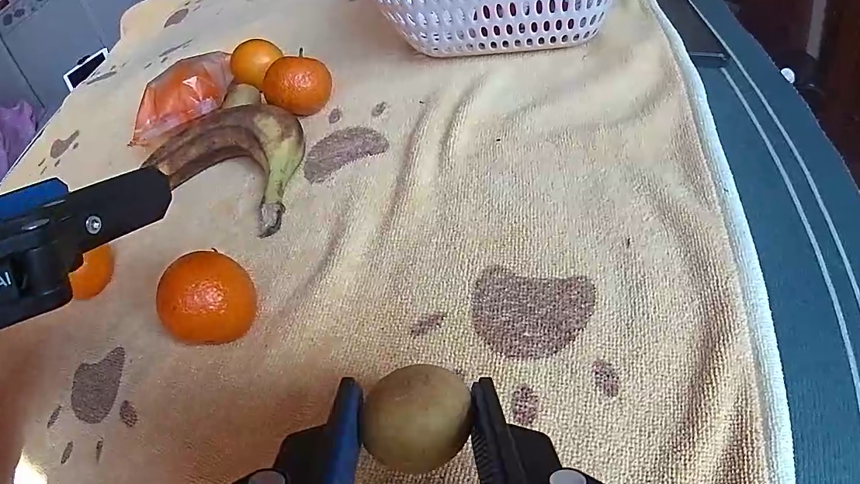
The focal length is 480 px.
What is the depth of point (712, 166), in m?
0.169
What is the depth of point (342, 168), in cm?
23.0
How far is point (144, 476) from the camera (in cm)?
14.8
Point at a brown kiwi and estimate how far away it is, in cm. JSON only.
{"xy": [416, 418], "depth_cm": 11.0}
